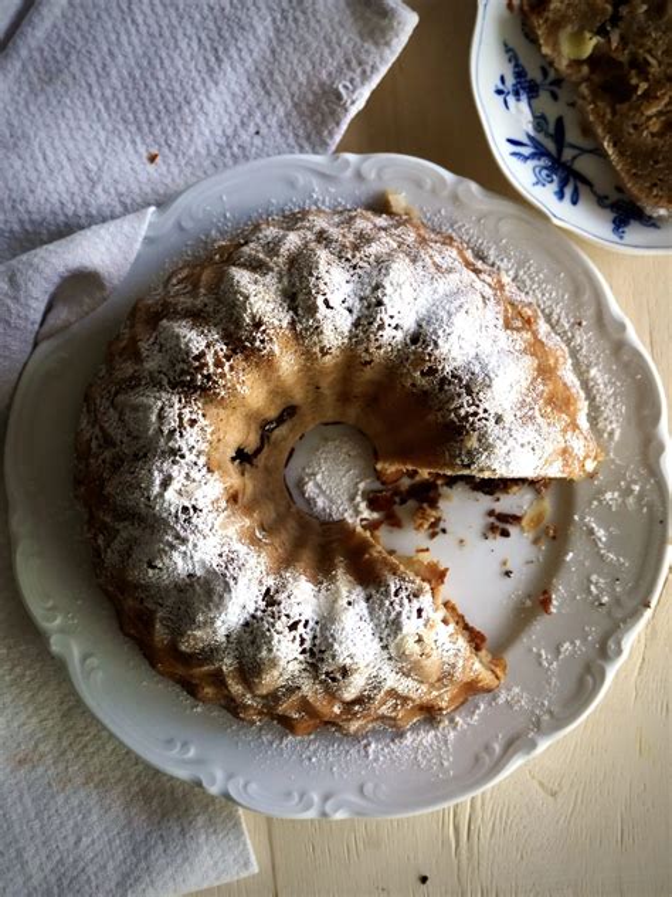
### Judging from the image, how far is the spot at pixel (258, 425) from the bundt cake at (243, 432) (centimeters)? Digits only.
1.3

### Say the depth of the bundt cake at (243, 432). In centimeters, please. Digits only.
64.4

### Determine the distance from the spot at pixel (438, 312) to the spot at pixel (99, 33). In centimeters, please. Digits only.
22.1

